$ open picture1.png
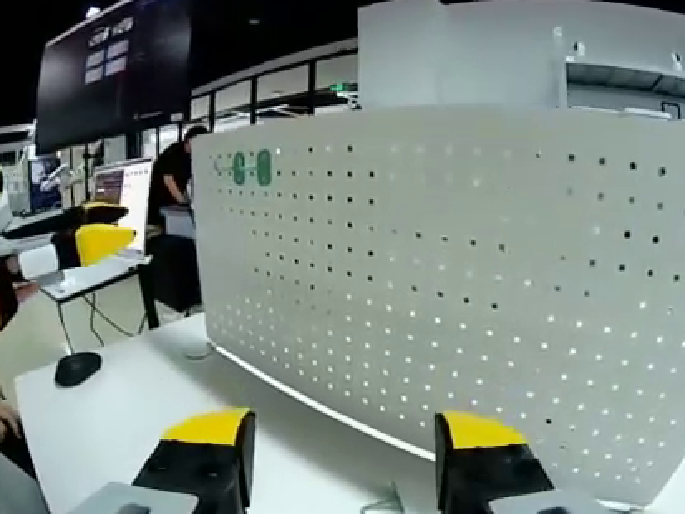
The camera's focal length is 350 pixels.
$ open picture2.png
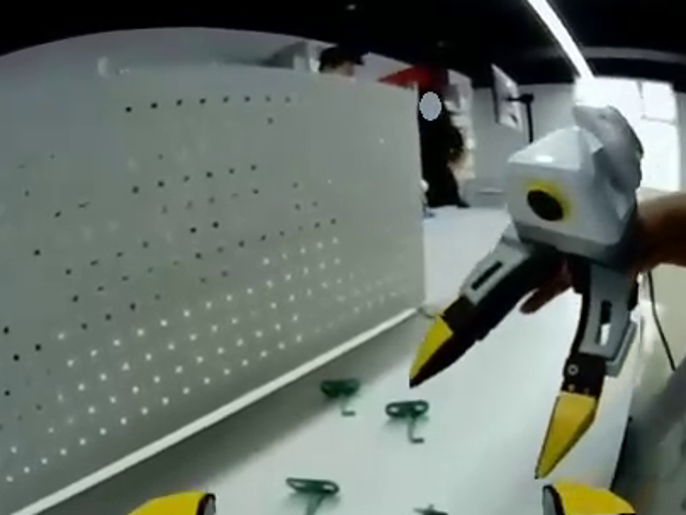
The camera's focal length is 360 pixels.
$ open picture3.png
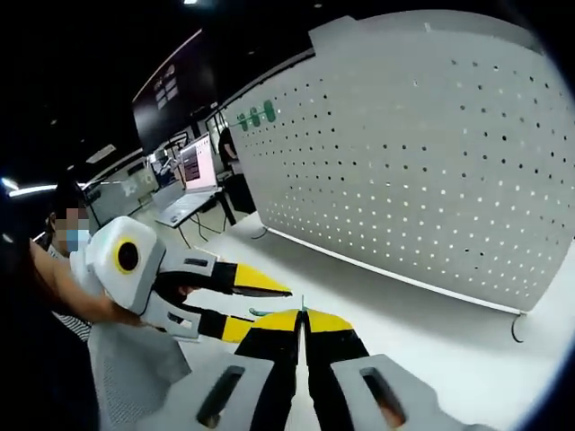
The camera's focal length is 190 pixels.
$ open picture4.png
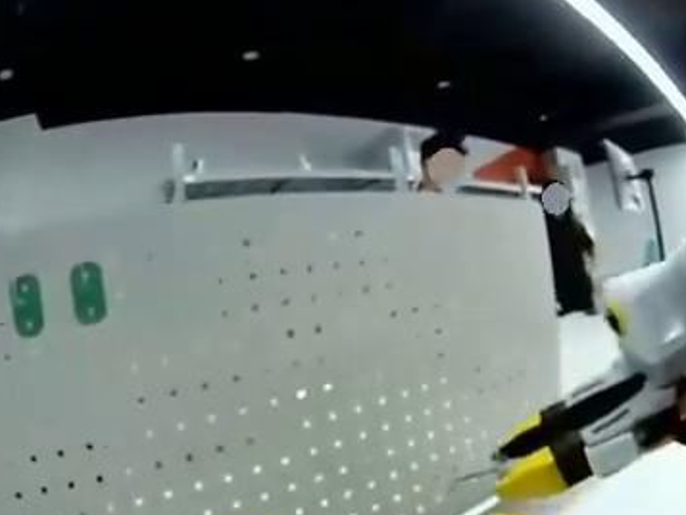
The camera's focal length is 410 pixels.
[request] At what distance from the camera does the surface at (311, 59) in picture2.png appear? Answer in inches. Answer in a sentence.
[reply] The scene depth at the surface at (311, 59) in picture2.png is 106.7 inches.
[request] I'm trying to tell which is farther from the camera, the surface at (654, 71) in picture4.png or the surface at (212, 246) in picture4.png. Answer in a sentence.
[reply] Between the surface at (654, 71) in picture4.png and the surface at (212, 246) in picture4.png, the greater distance from the camera belongs to the surface at (654, 71) in picture4.png.
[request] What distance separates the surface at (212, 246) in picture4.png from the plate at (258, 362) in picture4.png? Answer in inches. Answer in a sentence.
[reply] Taking depth into account, the surface at (212, 246) in picture4.png and the plate at (258, 362) in picture4.png are 3.8 inches apart.
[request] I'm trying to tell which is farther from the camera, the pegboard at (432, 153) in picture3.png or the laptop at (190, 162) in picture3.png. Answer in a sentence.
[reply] Between the pegboard at (432, 153) in picture3.png and the laptop at (190, 162) in picture3.png, the more distant from the lens is the laptop.
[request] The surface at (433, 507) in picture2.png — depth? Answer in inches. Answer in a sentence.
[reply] The scene depth at the surface at (433, 507) in picture2.png is 8.5 inches.
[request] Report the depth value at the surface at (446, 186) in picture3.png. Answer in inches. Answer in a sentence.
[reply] The surface at (446, 186) in picture3.png is at a depth of 6.9 inches.
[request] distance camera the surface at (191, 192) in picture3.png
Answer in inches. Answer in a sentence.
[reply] The camera sees the surface at (191, 192) in picture3.png at a depth of 33.9 inches.
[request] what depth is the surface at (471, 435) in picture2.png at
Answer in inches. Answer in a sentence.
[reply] The distance from the camera to the surface at (471, 435) in picture2.png is 11.3 inches.
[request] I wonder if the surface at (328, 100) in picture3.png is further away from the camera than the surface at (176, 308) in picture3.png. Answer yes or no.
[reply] Yes
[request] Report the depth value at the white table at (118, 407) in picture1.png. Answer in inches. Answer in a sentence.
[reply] The estimated depth of the white table at (118, 407) in picture1.png from the camera is 15.8 inches.
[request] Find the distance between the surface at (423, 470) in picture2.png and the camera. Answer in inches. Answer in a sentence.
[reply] The distance from the camera to the surface at (423, 470) in picture2.png is 10.1 inches.
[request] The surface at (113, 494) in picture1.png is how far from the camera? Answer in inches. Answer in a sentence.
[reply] The image puts the surface at (113, 494) in picture1.png at a depth of 2.0 inches.
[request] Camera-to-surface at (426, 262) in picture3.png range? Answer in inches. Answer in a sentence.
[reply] The distance from the camera to the surface at (426, 262) in picture3.png is 9.6 inches.
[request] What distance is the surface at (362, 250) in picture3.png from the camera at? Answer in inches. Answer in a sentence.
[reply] The distance from the camera to the surface at (362, 250) in picture3.png comes out to 13.2 inches.
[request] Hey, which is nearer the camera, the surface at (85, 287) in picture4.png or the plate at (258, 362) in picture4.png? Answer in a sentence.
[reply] Out of the surface at (85, 287) in picture4.png and the plate at (258, 362) in picture4.png, closest to the camera is the surface at (85, 287) in picture4.png.
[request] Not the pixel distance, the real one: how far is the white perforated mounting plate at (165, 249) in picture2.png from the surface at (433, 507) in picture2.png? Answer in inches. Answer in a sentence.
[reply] Between the white perforated mounting plate at (165, 249) in picture2.png and the surface at (433, 507) in picture2.png, the distance is 12.7 inches.
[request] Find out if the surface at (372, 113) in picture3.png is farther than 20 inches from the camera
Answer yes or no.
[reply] No
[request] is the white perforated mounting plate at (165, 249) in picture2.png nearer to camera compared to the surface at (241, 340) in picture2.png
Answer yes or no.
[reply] Yes
